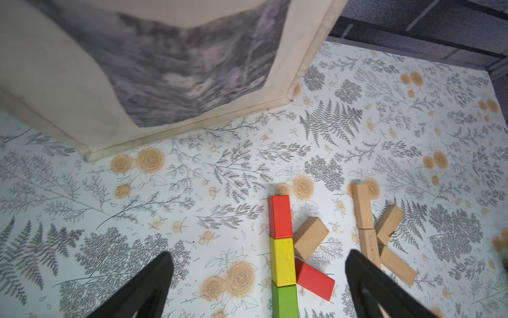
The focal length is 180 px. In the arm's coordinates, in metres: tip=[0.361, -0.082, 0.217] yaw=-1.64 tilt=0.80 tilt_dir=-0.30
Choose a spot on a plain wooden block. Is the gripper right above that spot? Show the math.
Plain wooden block: at (309, 235)
Spot straight below the gripper: (227, 231)
Offset right in the image ~ 0.126 m
Offset up in the image ~ -0.006 m
Image right, in the arm's axes = (cos(yaw), sin(yaw)) = (cos(-1.64), sin(-1.64)) = (-0.069, -0.998)
Image up, in the arm's axes = (-sin(yaw), cos(yaw)) = (0.998, -0.069)
Move = offset right * image right + offset up * image up = 0.126 * (-0.069, -0.998) + (-0.006) * (0.998, -0.069) = (-0.015, -0.125) m
New position = tip + move = (0.361, -0.082) + (-0.015, -0.125) = (0.346, -0.207) m
Distance to move = sqrt((-0.015)**2 + (-0.125)**2) = 0.126 m
Lined up (within 0.02 m)? 0.126 >= 0.02, so no
